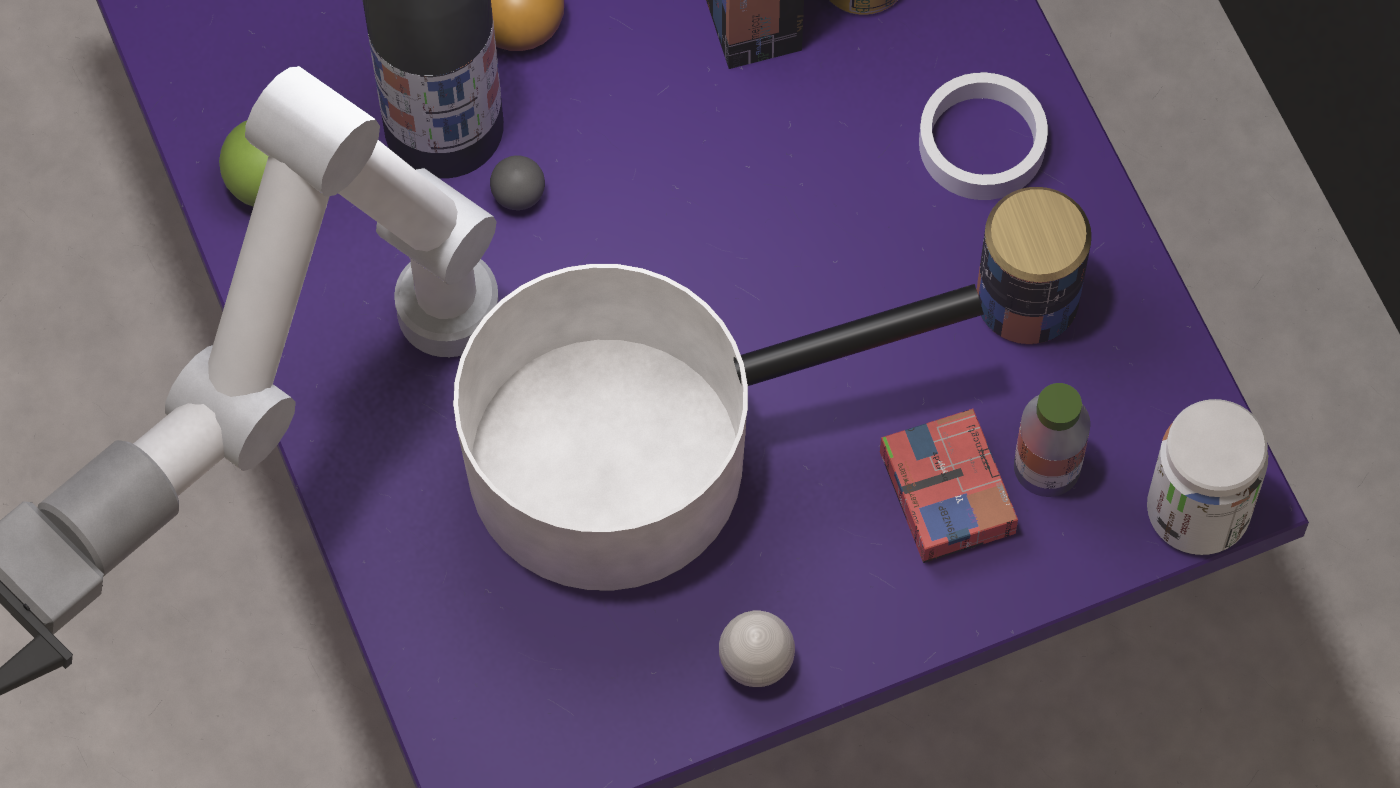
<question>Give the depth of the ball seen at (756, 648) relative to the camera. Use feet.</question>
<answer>8.6</answer>
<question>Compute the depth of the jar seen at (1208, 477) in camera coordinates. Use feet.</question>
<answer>8.6</answer>
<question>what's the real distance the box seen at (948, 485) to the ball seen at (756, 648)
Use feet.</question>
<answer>0.6</answer>
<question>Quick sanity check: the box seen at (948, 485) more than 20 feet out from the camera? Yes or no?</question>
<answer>No</answer>
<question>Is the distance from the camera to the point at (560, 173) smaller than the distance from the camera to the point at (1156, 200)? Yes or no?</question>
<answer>Yes</answer>
